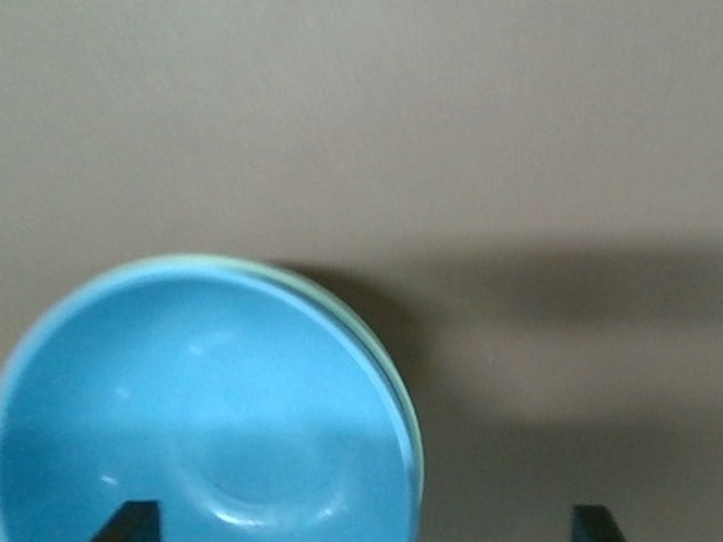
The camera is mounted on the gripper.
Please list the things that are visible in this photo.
Blue bowl, pale green rim beneath it, plain surface, gripper tips
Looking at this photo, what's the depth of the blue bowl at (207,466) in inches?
About 10.9in.
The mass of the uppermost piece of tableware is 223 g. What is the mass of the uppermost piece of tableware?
The mass of the uppermost piece of tableware is 223 g.
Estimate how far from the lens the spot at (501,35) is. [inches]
About 9.8in.
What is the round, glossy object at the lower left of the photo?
It is a blue bowl.
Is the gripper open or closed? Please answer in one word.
Open
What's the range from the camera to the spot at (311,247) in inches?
About 10.8in.
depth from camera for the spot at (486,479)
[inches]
About 11.1in.
